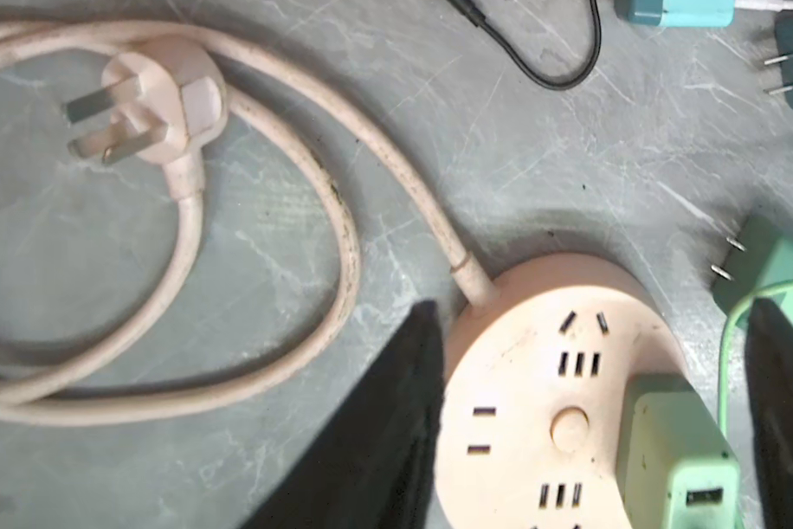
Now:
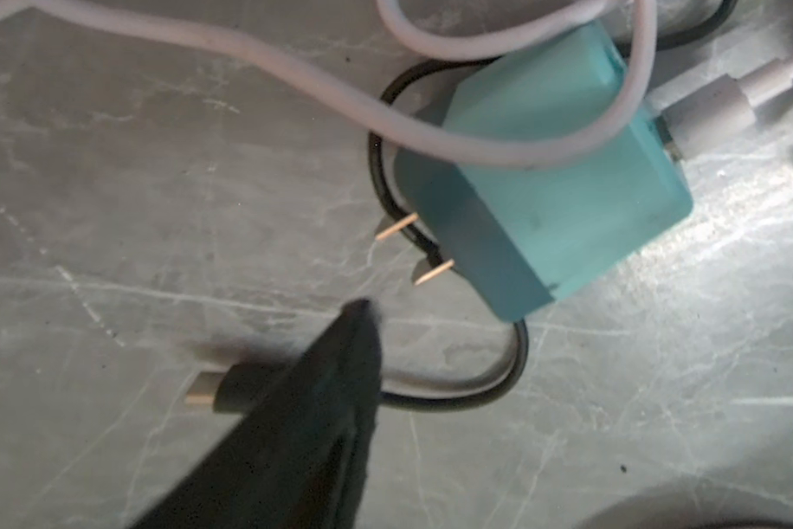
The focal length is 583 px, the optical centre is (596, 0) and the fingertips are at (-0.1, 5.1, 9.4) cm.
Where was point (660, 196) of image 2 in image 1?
[726, 4]
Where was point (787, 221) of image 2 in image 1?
[732, 94]
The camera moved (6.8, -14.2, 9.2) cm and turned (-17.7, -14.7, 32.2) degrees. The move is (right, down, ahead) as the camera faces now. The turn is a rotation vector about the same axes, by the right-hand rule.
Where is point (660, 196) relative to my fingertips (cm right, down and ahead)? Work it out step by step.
In image 1: (726, 4)
Lens distortion: small
Corrected for the turn = (726, 4) rotated by (17.7, 14.7, -32.2) degrees = (828, -312)
Parallax in y = -312 - 196 = -508 px
Pixels from centre = -312 - 0 = -312 px
Depth = (focal length · move down - pixels from centre · move ahead) / parallax = (583 · (-14.2) - (-312) · 9.2) / (-508) = (-8278.6 - (-2870.4)) / (-508) = -5408.2 / (-508) = 10.6 cm
Right of the camera ≈ 1.2 cm
Down from the camera ≈ 3.3 cm
Offset = (right, down, depth) - fingertips = (1.2, 3.3, 10.6) - (-0.1, 5.1, 9.4) = (1.3, -1.8, 1.2) cm
Is that point where the fingertips would close? no
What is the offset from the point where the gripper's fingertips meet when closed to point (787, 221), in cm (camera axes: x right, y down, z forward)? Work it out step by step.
In image 1: (732, 94)
Lens distortion: small
Corrected for the turn = (732, 94) rotated by (17.7, 14.7, -32.2) degrees = (882, -223)
Parallax in y = -223 - 221 = -444 px
Pixels from centre = -223 - 0 = -223 px
Depth = (focal length · move down - pixels from centre · move ahead) / parallax = (583 · (-14.2) - (-223) · 9.2) / (-444) = (-8278.6 - (-2051.6)) / (-444) = -6227 / (-444) = 14.0 cm
Right of the camera ≈ 4.6 cm
Down from the camera ≈ 5.0 cm
Offset = (right, down, depth) - fingertips = (4.6, 5.0, 14.0) - (-0.1, 5.1, 9.4) = (4.7, -0.1, 4.6) cm
Is that point where the fingertips would close? no
